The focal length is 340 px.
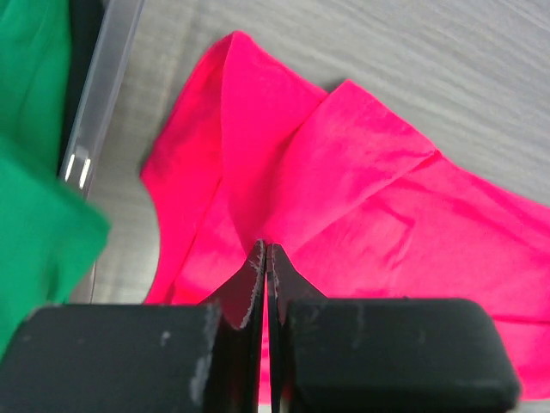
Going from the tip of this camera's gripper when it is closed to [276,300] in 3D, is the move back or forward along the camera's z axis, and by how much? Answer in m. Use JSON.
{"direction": "back", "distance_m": 0.066}

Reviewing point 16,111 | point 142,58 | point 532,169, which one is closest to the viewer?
point 16,111

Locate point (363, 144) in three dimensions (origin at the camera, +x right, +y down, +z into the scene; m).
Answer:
(0.074, -0.053, 0.281)

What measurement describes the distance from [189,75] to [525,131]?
13.30 inches

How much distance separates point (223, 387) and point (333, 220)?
0.801 feet

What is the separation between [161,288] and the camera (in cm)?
26.6

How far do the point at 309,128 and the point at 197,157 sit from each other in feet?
0.296

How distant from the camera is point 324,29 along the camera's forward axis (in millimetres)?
265

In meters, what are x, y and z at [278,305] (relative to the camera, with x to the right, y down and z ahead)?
(0.001, 0.023, 0.079)

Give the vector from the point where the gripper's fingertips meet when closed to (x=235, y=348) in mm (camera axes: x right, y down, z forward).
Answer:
(-2, 2, -102)

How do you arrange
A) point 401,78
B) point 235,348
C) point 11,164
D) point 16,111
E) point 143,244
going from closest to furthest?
point 235,348, point 11,164, point 16,111, point 143,244, point 401,78

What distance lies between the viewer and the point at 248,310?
2.98 inches

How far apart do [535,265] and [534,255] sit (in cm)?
1.4

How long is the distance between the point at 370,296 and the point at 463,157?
0.164 meters

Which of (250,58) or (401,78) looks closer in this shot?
(250,58)

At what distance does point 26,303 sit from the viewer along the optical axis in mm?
136

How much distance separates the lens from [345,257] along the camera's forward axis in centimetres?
31.0

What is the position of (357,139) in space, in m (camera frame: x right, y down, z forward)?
(0.068, -0.057, 0.279)

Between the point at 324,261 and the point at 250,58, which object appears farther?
the point at 324,261

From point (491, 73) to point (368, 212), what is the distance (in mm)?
181

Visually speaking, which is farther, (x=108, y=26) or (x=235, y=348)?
(x=108, y=26)

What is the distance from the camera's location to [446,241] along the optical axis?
0.341m

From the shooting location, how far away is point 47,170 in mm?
150

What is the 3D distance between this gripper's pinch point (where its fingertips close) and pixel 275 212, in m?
0.112

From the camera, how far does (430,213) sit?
33.0 cm

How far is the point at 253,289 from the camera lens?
0.091 m

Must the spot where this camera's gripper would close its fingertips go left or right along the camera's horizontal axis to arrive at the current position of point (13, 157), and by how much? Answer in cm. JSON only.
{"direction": "left", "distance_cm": 10.7}
